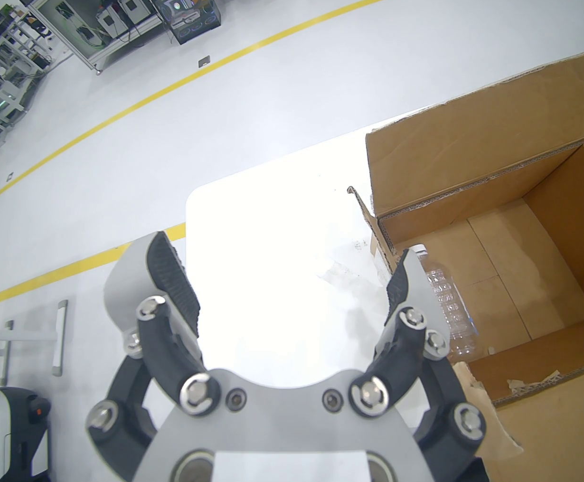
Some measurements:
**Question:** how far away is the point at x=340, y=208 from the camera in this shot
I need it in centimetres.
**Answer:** Somewhere near 49.3 centimetres.

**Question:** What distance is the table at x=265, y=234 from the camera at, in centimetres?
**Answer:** It's 51.9 centimetres away.

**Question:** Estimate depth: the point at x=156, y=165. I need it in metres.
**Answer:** I'd say 1.619 metres.

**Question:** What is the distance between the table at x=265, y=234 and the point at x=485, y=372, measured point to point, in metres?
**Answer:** That's roughly 0.436 metres.

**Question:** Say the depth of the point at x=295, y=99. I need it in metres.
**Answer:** It's roughly 1.482 metres from the lens.

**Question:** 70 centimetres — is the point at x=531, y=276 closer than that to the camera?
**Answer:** Yep.

